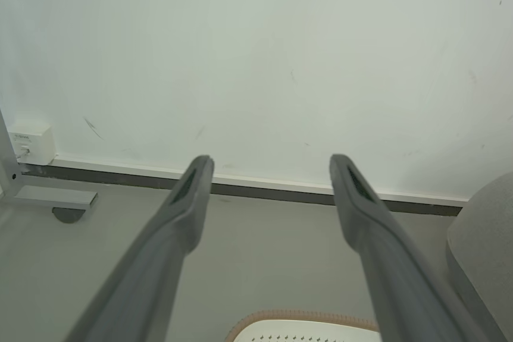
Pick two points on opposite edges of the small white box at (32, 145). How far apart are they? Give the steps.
Real span ~ 10.7 cm
Edge pixels: (27, 121), (37, 164)
Span in the image = sqrt((37 - 27)**2 + (164 - 121)**2) = 44 px
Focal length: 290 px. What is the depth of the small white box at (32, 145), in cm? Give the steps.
Distance = focal length * real span / span in the image = 290 * 10.7 / 44 = 70.5 cm
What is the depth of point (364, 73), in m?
0.66
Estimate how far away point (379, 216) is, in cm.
7.6
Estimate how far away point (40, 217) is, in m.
0.66
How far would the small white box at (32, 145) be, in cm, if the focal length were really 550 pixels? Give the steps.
Distance = focal length * real span / span in the image = 550 * 10.7 / 44 = 133.8 cm
